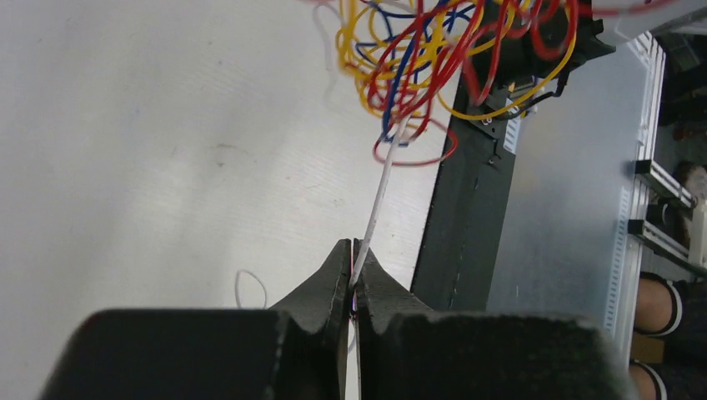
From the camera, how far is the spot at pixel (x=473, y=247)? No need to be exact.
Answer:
Around 47cm.
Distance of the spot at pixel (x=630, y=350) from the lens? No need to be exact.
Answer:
Around 80cm.
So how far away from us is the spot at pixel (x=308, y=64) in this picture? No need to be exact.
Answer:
Around 35cm.
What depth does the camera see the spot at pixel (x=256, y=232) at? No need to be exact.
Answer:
Around 32cm.
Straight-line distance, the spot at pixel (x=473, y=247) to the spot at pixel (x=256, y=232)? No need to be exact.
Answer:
Around 28cm.
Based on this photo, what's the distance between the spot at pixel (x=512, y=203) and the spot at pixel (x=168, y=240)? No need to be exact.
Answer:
Around 44cm.
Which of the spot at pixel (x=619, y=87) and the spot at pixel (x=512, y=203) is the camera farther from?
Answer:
The spot at pixel (x=619, y=87).
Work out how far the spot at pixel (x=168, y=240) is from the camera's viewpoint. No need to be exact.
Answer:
Around 28cm.
